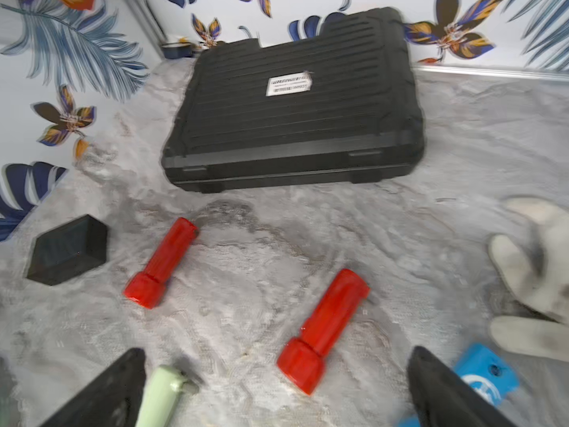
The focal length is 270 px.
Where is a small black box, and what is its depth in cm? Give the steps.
Pixel: (71, 248)
Edges: (56, 227), (76, 275)
Apparent size = sqrt((76 - 56)^2 + (275 - 227)^2) = 52 px
Physical size ≈ 8.0 cm
Distance from the camera = focal length * physical size / apparent size = 270 * 8.0 / 52 = 41.5 cm
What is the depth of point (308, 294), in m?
0.331
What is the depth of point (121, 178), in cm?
53.3
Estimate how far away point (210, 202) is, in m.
0.441
